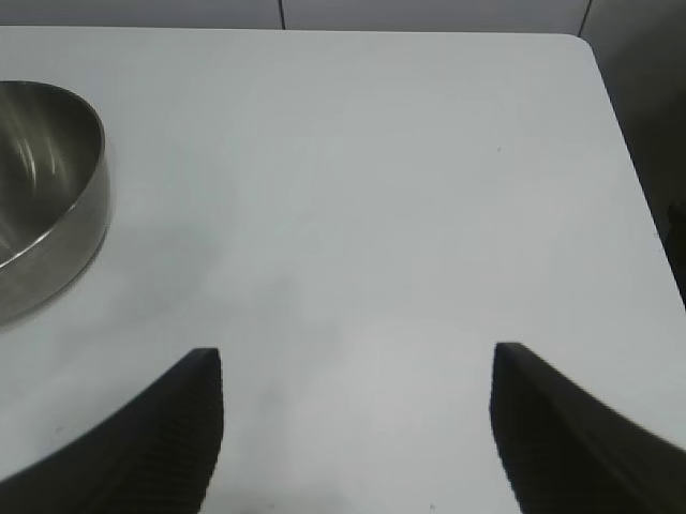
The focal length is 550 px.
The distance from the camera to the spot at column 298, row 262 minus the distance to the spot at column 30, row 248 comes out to 8 centimeters.
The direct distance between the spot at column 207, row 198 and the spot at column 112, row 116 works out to 15 centimeters.
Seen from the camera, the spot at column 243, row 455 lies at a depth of 33 centimeters.
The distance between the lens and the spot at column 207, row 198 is 46 centimeters.
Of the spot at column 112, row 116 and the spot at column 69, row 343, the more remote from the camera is the spot at column 112, row 116.
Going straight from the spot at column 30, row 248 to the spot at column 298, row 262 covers 17 centimeters.
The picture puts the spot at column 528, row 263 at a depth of 42 centimeters.
